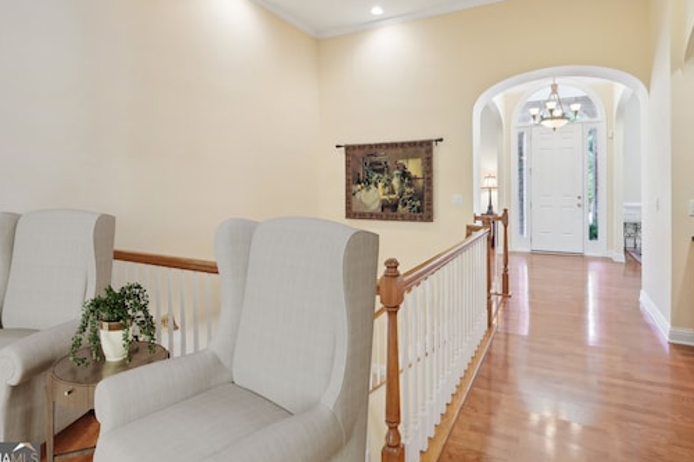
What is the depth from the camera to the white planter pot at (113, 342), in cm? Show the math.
Edges: (113, 321), (113, 363)
Real size across the line of sight ≈ 18.5 cm
Size in pixels = 363 - 321 = 42 px
Focal length ≈ 380 px
Depth = focal length * real size / size in pixels = 380 * 18.5 / 42 = 167.4 cm
